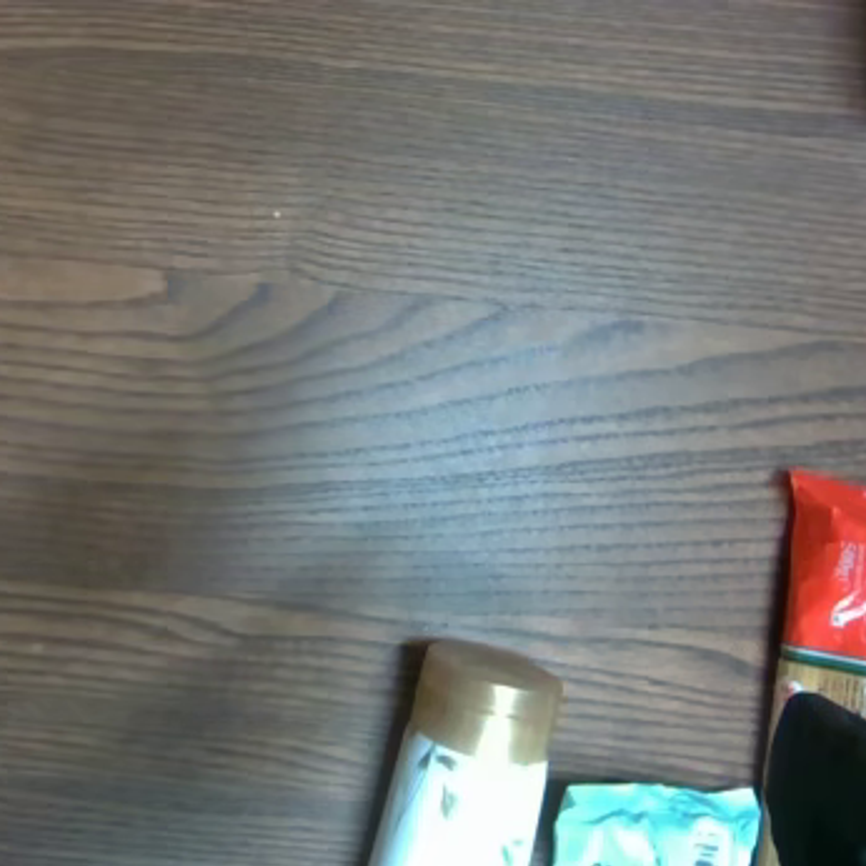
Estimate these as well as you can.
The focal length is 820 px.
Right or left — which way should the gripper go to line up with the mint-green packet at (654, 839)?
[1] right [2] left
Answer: 1
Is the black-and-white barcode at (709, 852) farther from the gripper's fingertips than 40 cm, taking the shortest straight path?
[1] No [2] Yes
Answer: 1
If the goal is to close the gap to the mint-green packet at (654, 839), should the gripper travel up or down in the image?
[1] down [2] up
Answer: 1
